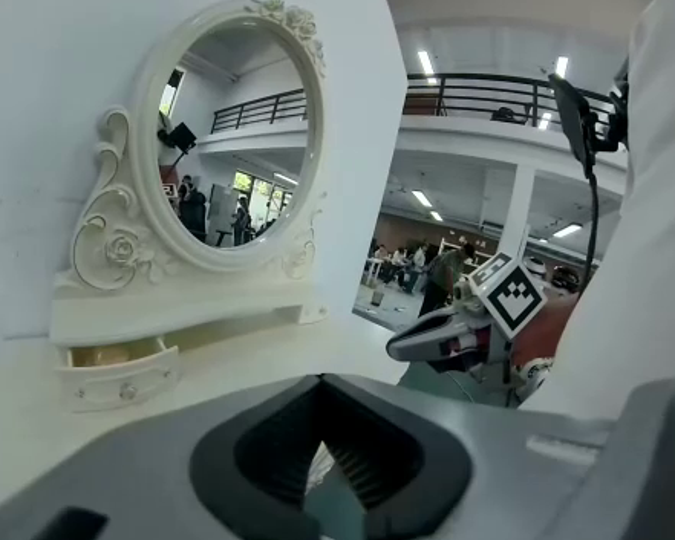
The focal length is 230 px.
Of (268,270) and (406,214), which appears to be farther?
(406,214)

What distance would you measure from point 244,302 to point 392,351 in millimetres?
366

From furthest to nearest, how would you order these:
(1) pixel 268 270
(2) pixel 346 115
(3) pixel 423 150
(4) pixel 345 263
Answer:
(3) pixel 423 150
(4) pixel 345 263
(2) pixel 346 115
(1) pixel 268 270

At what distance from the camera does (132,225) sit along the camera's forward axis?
31.6cm

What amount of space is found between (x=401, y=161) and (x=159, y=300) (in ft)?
14.060

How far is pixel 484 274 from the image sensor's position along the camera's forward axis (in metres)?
0.257

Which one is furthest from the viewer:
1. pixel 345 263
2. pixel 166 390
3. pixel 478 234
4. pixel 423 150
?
pixel 478 234

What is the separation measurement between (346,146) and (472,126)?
108.33 inches

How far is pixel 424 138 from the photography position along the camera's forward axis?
9.534 ft

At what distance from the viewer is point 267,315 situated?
2.243 feet

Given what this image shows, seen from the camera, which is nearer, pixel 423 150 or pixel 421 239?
pixel 423 150

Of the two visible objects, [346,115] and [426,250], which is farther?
[426,250]

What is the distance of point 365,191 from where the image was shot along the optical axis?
106.5 cm

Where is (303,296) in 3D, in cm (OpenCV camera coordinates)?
(-10.0, 7.9, 68.4)

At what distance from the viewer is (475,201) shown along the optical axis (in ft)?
14.727

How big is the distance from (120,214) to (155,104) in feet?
0.669

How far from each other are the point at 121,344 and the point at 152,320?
6.5cm

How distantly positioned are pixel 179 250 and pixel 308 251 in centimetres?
44.1

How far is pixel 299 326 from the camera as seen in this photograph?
68.6 centimetres

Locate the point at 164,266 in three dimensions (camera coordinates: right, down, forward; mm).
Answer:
(-351, -6, 395)

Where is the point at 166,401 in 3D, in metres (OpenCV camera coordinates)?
(-0.256, 0.205, 0.268)

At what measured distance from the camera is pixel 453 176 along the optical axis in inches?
149.18

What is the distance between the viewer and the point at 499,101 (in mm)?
2460
